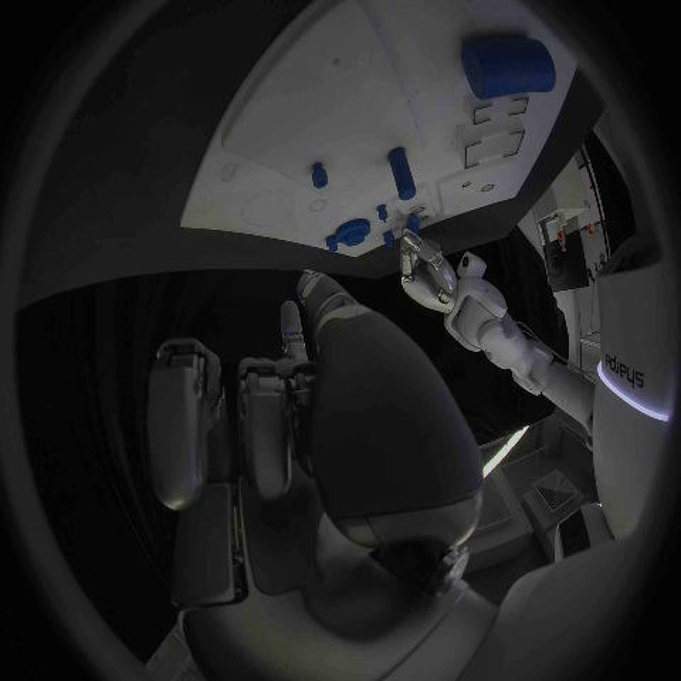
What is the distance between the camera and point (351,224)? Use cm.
I'd say 27.8 centimetres.
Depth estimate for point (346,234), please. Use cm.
Depth: 29.6 centimetres.
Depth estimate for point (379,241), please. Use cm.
39.7 centimetres.
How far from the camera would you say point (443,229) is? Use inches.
Around 15.3 inches.
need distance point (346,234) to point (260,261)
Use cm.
It's about 16.9 centimetres.
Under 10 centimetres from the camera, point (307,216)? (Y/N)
N
